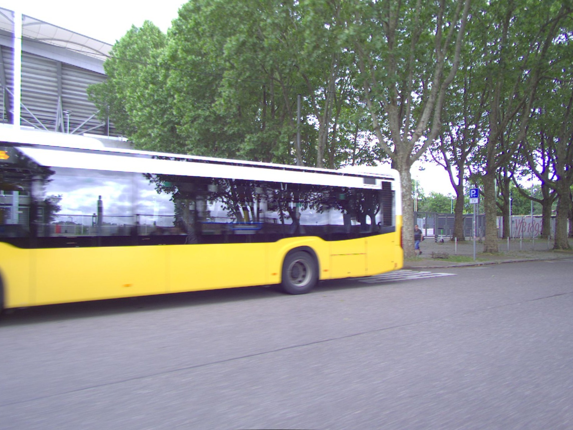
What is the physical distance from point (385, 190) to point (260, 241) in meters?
4.08

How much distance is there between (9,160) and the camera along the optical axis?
5414 millimetres

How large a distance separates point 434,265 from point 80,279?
39.9ft

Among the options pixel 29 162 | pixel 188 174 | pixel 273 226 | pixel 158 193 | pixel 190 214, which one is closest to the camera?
pixel 29 162

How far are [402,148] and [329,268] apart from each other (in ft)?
32.0

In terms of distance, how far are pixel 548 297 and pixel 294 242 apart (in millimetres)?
5400

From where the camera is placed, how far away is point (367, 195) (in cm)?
955

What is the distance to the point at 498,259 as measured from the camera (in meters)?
16.1

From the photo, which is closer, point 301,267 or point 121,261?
point 121,261

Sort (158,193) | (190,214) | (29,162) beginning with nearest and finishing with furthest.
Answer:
(29,162) → (190,214) → (158,193)

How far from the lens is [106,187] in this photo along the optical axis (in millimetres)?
8176

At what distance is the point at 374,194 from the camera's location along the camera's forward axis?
30.9ft

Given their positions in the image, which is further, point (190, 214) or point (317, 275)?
point (317, 275)

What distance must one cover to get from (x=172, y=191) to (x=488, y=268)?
35.9ft

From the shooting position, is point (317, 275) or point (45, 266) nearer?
point (45, 266)

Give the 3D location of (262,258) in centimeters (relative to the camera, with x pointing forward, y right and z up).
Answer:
(753, -52, -89)

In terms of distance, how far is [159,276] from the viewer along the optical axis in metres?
6.45

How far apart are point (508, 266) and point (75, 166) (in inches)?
554

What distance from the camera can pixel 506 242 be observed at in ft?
89.7

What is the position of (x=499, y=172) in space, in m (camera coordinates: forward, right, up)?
(35.85, 21.28, 4.03)

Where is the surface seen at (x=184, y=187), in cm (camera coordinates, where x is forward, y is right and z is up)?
(889, -258, 67)

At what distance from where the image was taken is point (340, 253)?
339 inches

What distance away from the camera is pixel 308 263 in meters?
8.17
